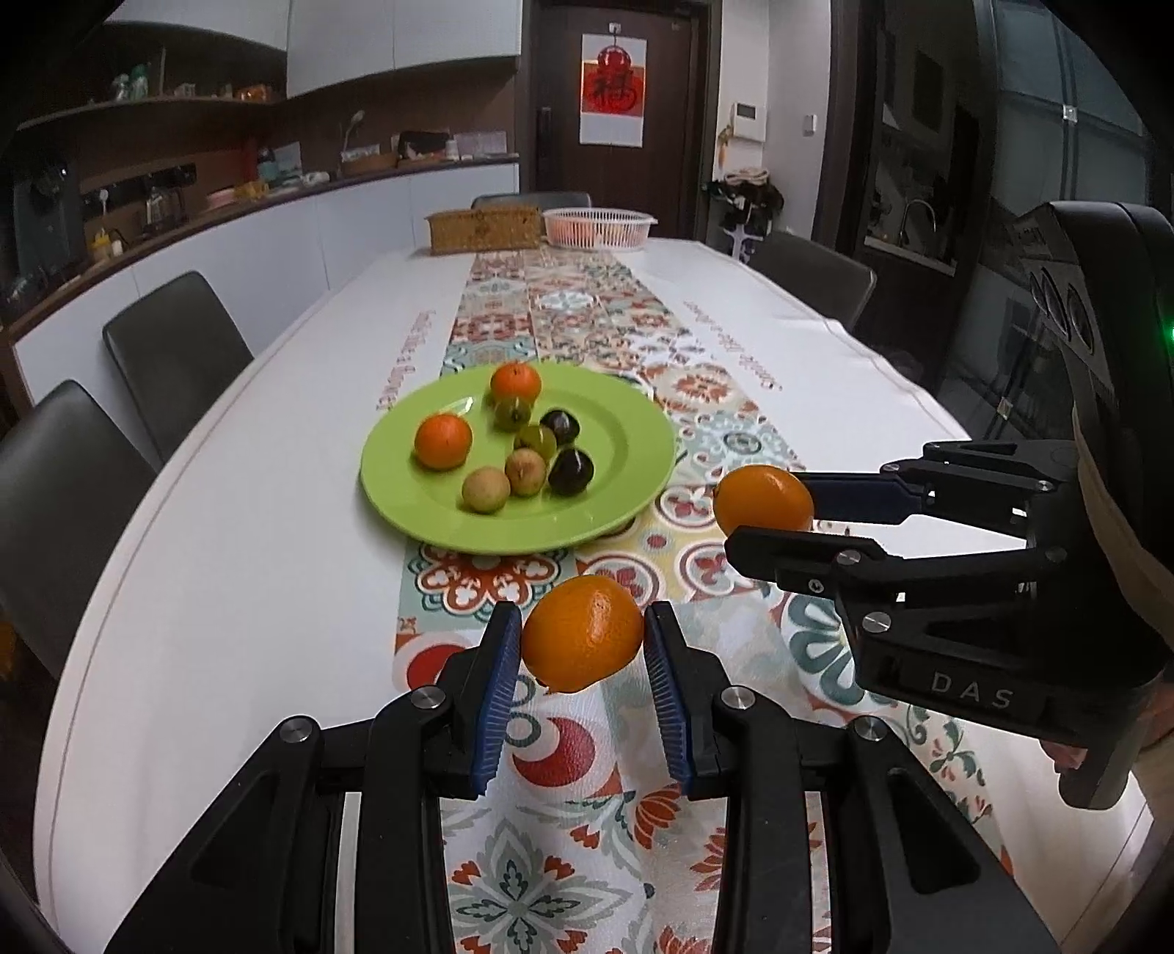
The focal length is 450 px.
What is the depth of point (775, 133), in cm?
154.7
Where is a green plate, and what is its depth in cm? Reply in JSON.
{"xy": [625, 435], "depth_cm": 32.5}
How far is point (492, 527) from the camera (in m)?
0.25
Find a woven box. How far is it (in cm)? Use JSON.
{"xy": [499, 227], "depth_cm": 85.8}
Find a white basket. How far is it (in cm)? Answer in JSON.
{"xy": [613, 230], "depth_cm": 87.8}
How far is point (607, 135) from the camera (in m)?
1.76
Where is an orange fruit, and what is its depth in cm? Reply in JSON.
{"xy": [585, 630], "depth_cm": 10.9}
